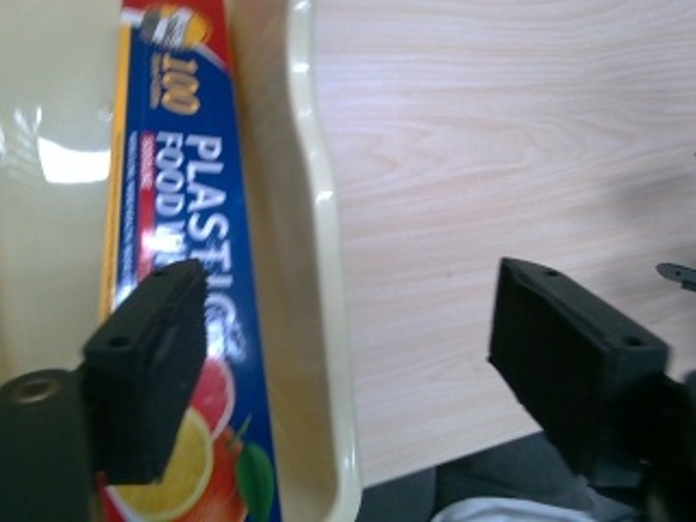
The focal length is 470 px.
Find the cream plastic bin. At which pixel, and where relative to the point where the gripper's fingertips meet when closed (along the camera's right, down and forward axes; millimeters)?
[320, 270], offset (-8, -4, 53)

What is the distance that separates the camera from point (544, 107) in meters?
0.399

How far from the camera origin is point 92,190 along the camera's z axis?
26.6 centimetres

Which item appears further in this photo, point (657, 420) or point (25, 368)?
point (25, 368)

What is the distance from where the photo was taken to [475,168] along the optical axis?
377 mm

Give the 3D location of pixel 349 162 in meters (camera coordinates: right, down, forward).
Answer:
(0.000, -0.070, 0.335)

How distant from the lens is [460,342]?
386mm

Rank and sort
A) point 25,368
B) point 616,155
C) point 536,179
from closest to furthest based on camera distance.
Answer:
point 25,368 < point 536,179 < point 616,155

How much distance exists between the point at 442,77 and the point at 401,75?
0.113ft

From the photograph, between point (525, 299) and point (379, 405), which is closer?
point (525, 299)

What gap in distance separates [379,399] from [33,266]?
0.825 ft

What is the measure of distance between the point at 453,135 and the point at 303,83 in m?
0.217

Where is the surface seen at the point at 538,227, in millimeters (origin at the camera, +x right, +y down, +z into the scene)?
(156, -28, 406)

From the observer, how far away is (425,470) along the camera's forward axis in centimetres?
50.3

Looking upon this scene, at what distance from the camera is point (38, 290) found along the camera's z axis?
25.6 centimetres

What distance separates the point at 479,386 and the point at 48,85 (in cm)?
37.2

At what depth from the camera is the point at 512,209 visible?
1.293 ft

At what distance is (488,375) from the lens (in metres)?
0.400
